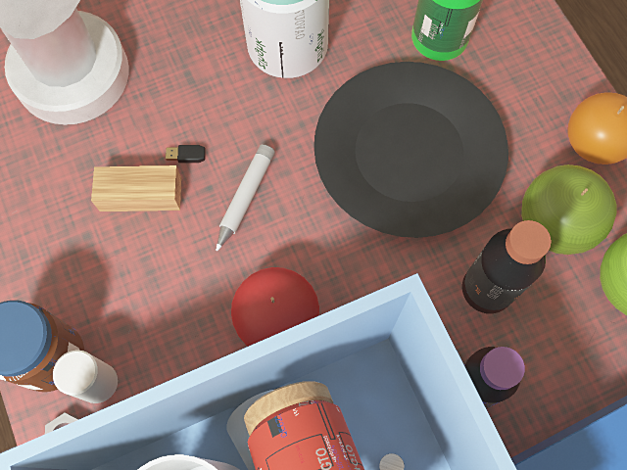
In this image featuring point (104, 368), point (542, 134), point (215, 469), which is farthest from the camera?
point (542, 134)

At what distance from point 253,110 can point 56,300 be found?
26.2 centimetres

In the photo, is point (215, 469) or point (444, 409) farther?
point (444, 409)

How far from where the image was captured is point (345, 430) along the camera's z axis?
1.646ft

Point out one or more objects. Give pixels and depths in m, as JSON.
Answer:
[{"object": "block", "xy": [136, 188], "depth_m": 0.673}, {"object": "plate", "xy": [410, 149], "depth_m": 0.712}]

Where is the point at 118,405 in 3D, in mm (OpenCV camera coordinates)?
(-126, 110, 471)

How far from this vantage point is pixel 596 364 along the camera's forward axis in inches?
25.48

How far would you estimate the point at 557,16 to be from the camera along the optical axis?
765 mm

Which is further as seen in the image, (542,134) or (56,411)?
(542,134)

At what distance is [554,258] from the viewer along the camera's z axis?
2.228 ft

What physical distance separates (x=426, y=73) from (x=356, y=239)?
185 millimetres

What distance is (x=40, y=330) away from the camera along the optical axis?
56.2 cm

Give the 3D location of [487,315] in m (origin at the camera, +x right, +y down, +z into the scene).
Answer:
(0.158, 0.073, 0.662)

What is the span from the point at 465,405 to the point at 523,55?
420 mm

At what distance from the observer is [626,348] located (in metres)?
0.652

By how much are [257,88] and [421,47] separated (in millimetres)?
172

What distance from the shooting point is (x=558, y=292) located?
669 millimetres

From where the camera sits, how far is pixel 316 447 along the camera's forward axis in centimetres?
47.7
